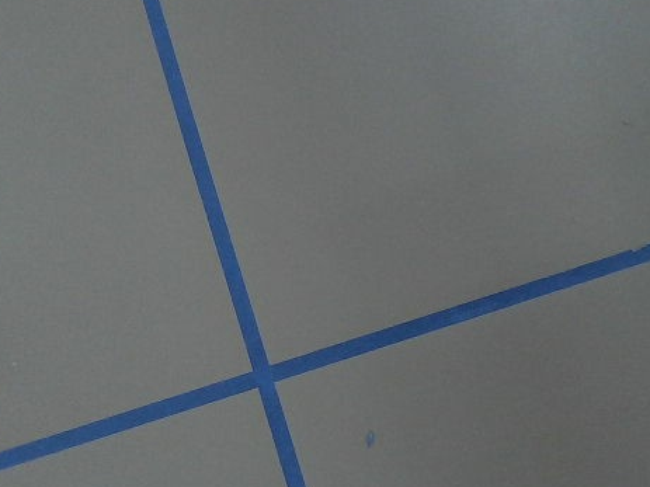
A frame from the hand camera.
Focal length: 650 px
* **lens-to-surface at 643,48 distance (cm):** 42
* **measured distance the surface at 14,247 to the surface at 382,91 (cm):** 24
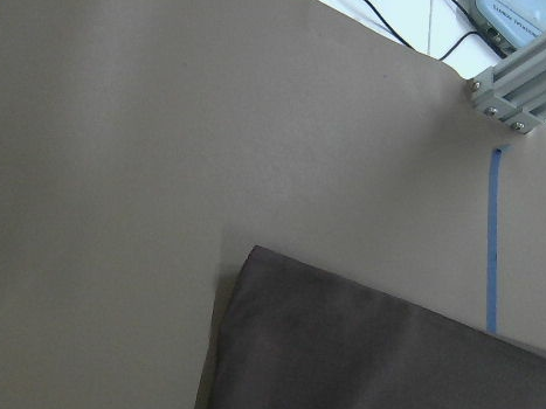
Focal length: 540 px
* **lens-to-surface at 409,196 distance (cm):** 42
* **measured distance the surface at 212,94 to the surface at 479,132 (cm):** 25
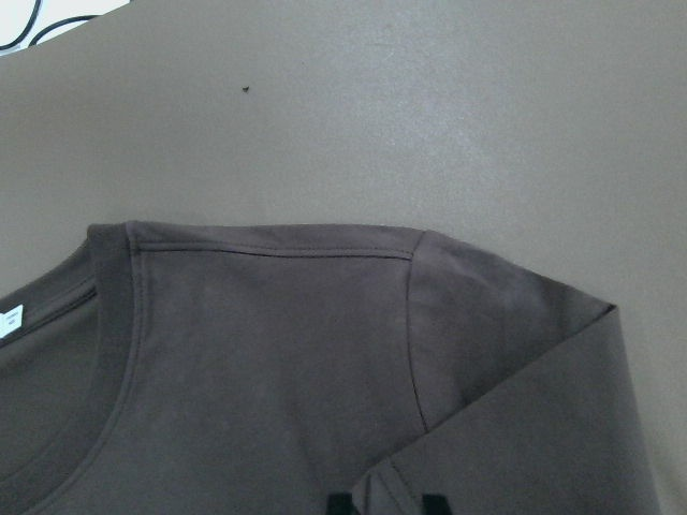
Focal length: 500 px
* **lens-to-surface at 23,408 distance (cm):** 22
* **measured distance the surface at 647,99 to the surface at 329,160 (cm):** 14
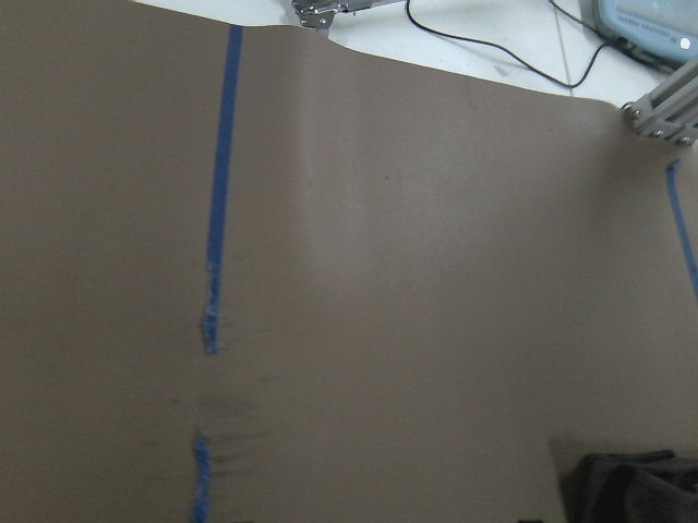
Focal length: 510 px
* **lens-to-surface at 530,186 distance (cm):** 42
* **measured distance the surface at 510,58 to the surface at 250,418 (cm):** 54
